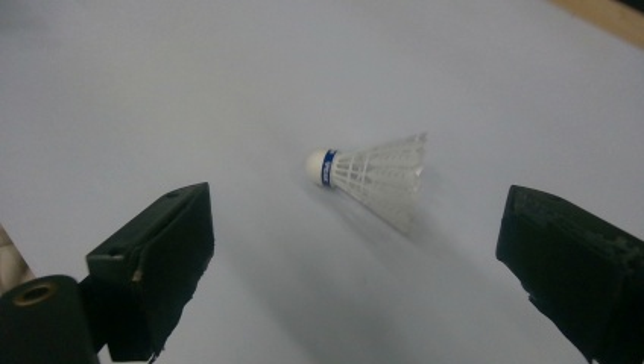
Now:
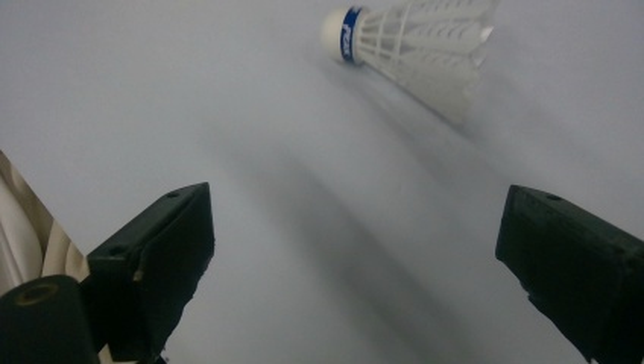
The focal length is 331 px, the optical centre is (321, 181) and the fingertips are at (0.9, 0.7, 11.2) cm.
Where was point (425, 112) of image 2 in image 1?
[382, 223]
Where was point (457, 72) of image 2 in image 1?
[403, 198]
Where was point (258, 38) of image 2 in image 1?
[256, 165]
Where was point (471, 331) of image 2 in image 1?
out of view
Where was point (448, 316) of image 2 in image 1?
out of view
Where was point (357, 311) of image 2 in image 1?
out of view
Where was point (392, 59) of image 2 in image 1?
[358, 187]
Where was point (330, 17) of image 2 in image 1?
[313, 155]
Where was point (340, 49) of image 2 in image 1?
[321, 177]
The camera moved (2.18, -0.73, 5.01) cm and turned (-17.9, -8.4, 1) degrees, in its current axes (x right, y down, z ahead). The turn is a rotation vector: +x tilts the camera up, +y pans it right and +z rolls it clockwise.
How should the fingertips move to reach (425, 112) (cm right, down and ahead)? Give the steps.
Match in image 1: (382, 223)
Lens distortion: small, but the point shifts too little to triangulate reliably
Depth ≈ 17.0 cm
Right of the camera = (x - centre x) × depth / focal length = (425 - 321) × 17.0 / 331 = 5.3 cm
Down from the camera = (y - centre y) × depth / focal length = (112 - 181) × 17.0 / 331 = -3.5 cm
From the fingertips = (right, down, depth) - fingertips = (5.3, -3.5, 17.0) - (0.9, 0.7, 11.2) = (4.4, -4.2, 5.8) cm
If I closed now, would that point be between the fingertips? no
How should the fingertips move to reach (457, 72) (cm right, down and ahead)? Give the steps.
Match in image 1: (403, 198)
Lens distortion: small, but the point shifts too little to triangulate reliably
Depth ≈ 12.5 cm
Right of the camera = (x - centre x) × depth / focal length = (457 - 321) × 12.5 / 331 = 5.1 cm
Down from the camera = (y - centre y) × depth / focal length = (72 - 181) × 12.5 / 331 = -4.1 cm
From the fingertips = (right, down, depth) - fingertips = (5.1, -4.1, 12.5) - (0.9, 0.7, 11.2) = (4.2, -4.8, 1.3) cm
If I closed now, would that point be between the fingertips? no
